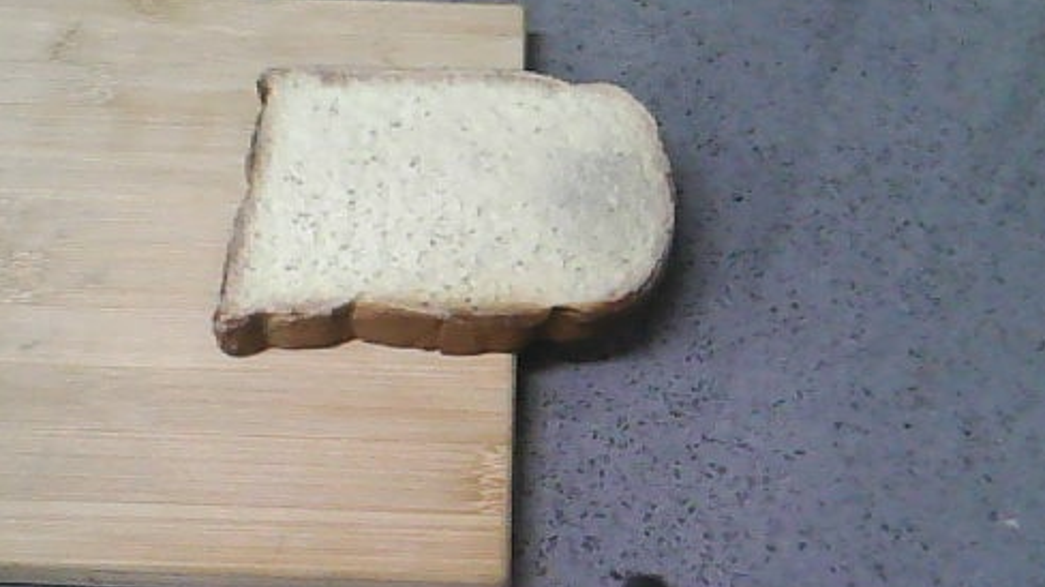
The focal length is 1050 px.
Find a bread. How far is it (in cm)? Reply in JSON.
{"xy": [461, 213], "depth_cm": 33.3}
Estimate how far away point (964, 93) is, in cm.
40.5
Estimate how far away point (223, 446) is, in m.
0.307
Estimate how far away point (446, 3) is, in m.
0.414
